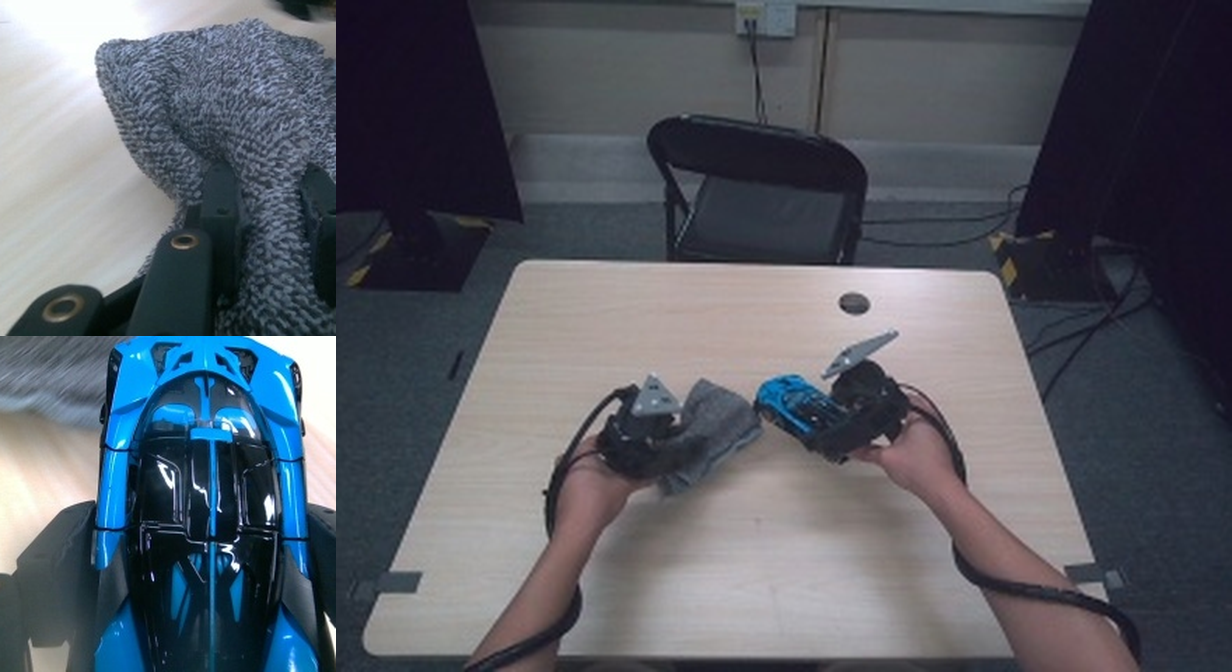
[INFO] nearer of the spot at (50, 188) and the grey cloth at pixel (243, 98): The grey cloth at pixel (243, 98)
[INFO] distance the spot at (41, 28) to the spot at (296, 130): 22.7 centimeters
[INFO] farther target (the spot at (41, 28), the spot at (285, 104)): The spot at (41, 28)
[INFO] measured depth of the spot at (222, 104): 9.9 centimeters
